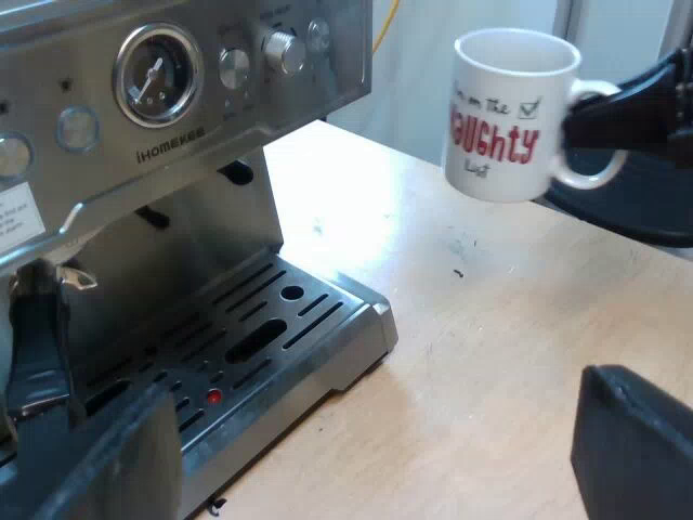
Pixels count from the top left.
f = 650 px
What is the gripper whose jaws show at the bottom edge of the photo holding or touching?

It doesn't appear to be holding or touching anything.

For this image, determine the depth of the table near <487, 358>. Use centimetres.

54.8

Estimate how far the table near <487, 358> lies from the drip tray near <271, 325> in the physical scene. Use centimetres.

18.4

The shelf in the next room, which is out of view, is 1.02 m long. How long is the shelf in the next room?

1.02 m

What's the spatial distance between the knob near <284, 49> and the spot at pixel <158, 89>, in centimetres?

7.0

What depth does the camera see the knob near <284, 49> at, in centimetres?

33.0

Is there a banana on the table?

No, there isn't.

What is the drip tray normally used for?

It catches spilled coffee and water below the spouts.

